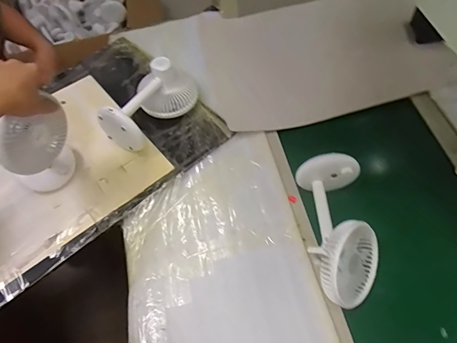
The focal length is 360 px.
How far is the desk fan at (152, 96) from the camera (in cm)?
77.4
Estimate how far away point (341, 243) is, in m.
0.557
